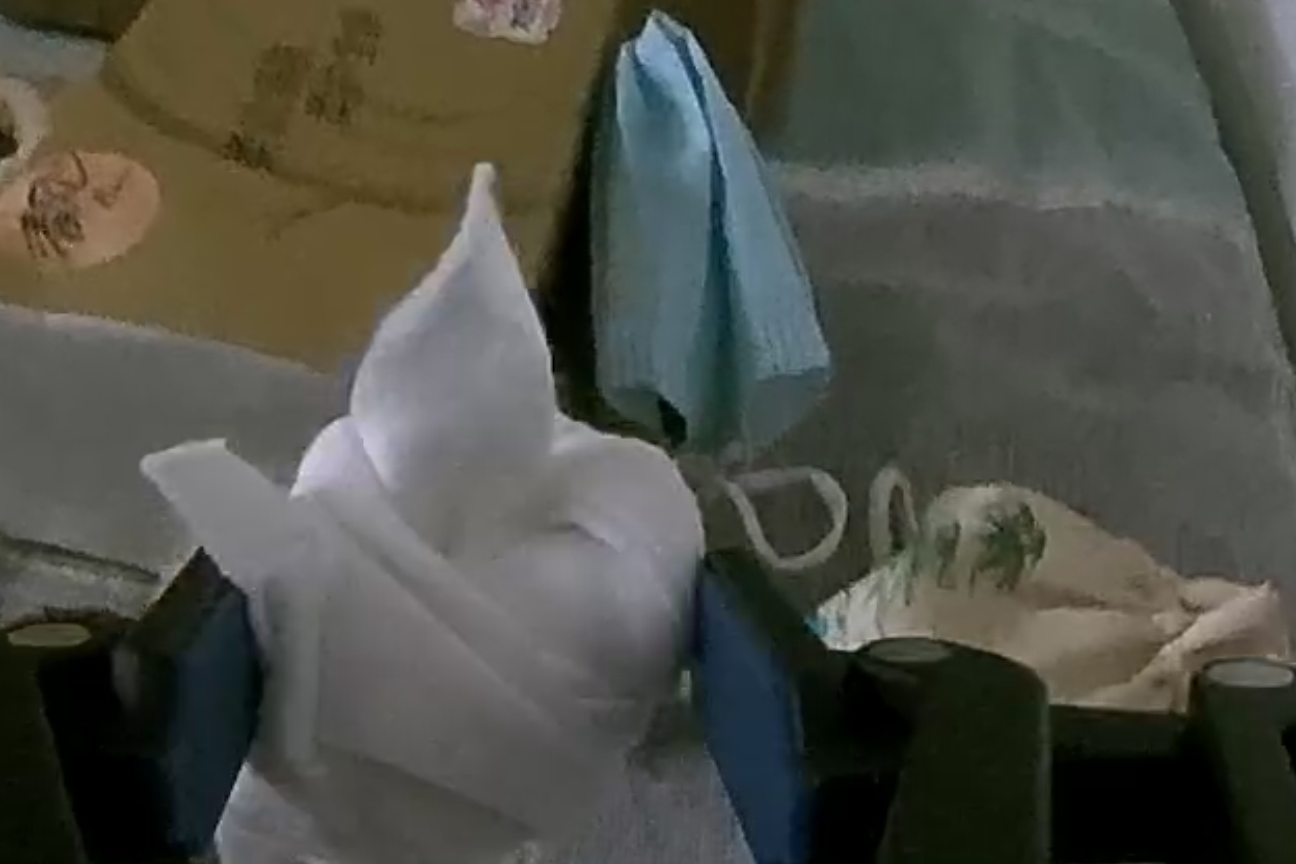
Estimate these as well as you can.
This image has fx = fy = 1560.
Which side of the image would the hanging blue cloth seen at (707, 225) move toward on its way to the cream drawstring bag seen at (1039, 582), the left or the right?
Right.
If the robot picked up the cream drawstring bag seen at (1039, 582), which way would it have to carry it in the image to reach the hanging blue cloth seen at (707, 225), down or up?
Up.
Is the hanging blue cloth seen at (707, 225) less broad than 4 inches?
Yes.
